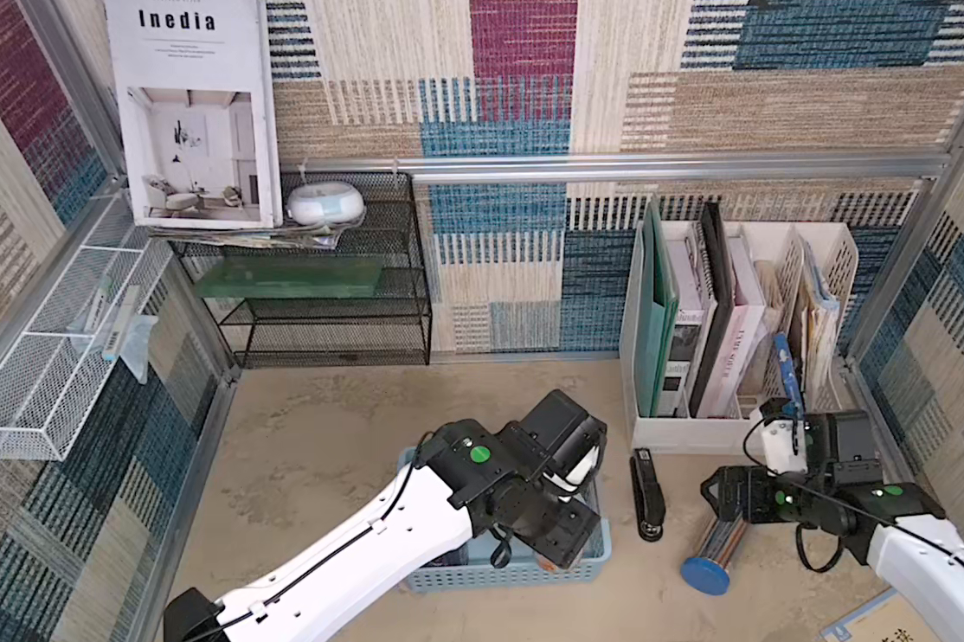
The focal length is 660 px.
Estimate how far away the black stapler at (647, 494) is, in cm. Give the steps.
Edges: (640, 447), (654, 542)
Physical size ≈ 15.1 cm
Size in the image = √((654 − 640)² + (542 − 447)²) = 96 px
Distance from the camera = focal length × physical size ÷ size in the image = 660 × 15.1 ÷ 96 = 103.8 cm
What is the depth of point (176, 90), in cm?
78.1
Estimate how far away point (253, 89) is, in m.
0.779
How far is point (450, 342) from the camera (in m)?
1.242
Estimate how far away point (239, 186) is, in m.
0.817
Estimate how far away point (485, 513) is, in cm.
50.2
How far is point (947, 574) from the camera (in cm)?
52.2
